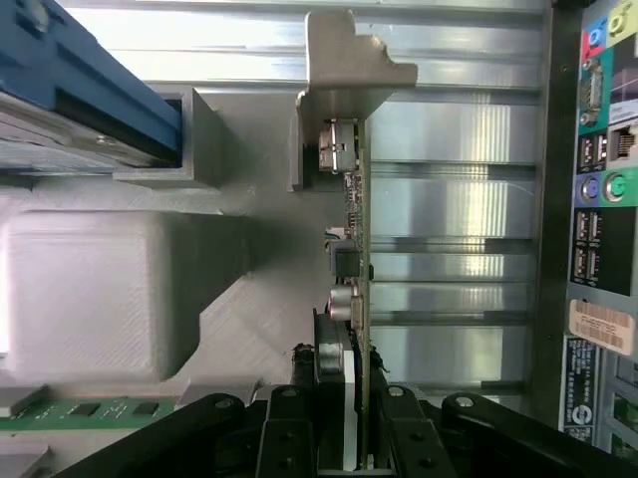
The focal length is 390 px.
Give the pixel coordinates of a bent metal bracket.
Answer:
(349, 61)

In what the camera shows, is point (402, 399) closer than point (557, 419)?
Yes

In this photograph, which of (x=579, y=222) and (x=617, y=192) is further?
(x=579, y=222)

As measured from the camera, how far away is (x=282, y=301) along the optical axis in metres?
0.205

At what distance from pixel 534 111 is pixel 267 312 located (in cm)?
17.6

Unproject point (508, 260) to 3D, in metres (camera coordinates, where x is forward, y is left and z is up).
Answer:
(0.211, -0.103, -0.009)

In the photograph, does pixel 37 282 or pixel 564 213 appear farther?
pixel 564 213

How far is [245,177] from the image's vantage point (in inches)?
7.87

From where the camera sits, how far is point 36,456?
20.2 centimetres

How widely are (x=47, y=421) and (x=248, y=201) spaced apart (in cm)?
14.0

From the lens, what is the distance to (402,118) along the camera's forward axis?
20.5cm

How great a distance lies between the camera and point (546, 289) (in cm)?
19.7

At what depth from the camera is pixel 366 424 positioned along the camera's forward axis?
11.5 centimetres

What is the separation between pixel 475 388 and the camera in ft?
0.705

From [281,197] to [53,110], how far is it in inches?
4.85

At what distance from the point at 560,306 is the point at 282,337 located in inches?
5.63

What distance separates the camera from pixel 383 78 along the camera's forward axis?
89 mm

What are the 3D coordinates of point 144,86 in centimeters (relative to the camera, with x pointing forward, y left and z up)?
(12.6, 5.6, 5.1)
